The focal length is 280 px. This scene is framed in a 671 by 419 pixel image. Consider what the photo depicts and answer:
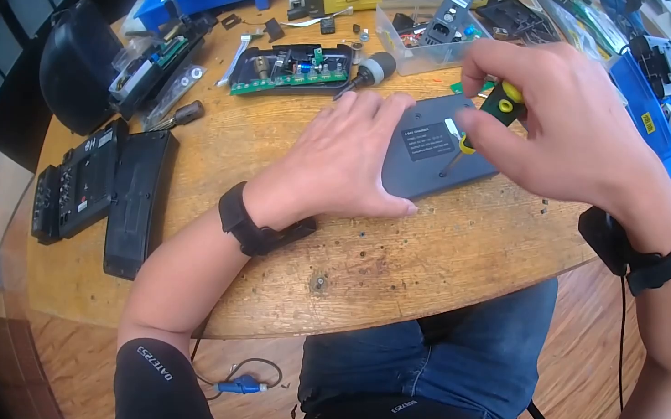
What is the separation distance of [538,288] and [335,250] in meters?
0.464

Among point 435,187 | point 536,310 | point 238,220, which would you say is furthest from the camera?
point 536,310

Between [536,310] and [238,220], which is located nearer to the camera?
[238,220]

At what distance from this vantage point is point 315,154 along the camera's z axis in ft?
0.753

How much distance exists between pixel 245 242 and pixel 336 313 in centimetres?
12.5

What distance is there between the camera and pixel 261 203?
0.213 metres

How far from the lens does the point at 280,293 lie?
11.50 inches

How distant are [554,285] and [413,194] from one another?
1.538 feet

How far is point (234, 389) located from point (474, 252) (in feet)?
3.237

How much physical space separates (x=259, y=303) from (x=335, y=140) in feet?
0.623

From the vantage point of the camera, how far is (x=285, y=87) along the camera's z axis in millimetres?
336

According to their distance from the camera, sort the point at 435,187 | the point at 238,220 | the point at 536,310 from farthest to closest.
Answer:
1. the point at 536,310
2. the point at 435,187
3. the point at 238,220

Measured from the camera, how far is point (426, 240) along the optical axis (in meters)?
0.294

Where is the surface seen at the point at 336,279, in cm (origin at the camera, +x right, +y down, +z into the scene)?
(0.0, 7.4, 29.1)

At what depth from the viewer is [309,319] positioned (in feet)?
0.929

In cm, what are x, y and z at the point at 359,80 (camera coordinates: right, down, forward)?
(2.5, -16.1, 32.6)

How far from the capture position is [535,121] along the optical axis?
11.0 centimetres

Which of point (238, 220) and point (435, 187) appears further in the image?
point (435, 187)

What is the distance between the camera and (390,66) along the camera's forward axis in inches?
12.78

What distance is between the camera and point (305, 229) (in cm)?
26.8

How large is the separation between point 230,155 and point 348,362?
0.359m

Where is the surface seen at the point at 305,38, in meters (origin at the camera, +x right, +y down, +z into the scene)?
(-0.058, -0.265, 0.382)

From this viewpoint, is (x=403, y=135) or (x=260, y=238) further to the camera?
(x=403, y=135)
